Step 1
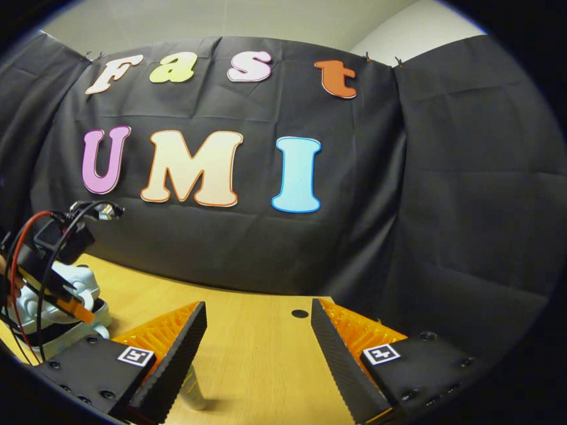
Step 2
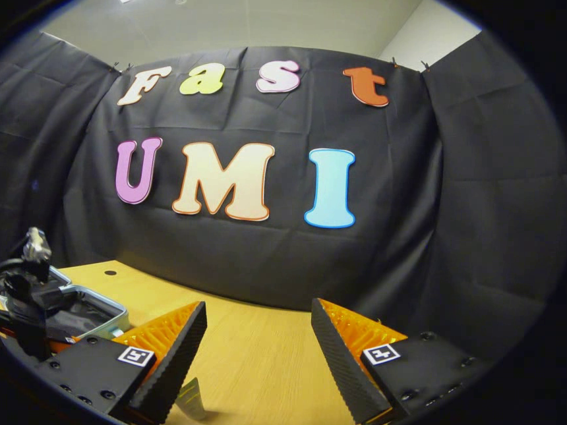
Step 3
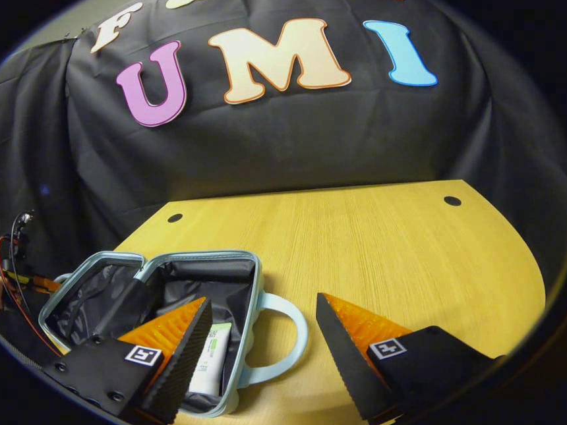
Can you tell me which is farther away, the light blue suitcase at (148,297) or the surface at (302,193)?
the surface at (302,193)
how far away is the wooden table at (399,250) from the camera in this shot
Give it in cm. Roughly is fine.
~39 centimeters
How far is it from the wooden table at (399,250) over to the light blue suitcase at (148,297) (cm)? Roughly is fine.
~51 centimeters
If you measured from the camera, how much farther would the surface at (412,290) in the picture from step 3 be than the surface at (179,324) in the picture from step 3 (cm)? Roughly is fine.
~20 centimeters
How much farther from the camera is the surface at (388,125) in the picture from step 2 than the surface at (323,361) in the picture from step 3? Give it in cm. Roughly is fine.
51 centimeters
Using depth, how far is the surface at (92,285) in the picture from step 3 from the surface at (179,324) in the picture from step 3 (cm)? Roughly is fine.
~47 centimeters
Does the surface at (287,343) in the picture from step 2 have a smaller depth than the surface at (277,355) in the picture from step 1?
no
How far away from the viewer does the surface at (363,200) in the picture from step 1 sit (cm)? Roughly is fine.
~80 centimeters
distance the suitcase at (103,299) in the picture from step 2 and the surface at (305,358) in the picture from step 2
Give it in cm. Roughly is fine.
~56 centimeters
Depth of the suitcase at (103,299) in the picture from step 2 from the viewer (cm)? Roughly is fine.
~36 centimeters
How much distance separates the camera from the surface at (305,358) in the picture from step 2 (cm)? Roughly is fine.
~41 centimeters
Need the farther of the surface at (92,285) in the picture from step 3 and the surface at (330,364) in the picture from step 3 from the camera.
the surface at (92,285) in the picture from step 3
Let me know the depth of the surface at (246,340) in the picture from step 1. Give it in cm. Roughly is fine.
~45 centimeters
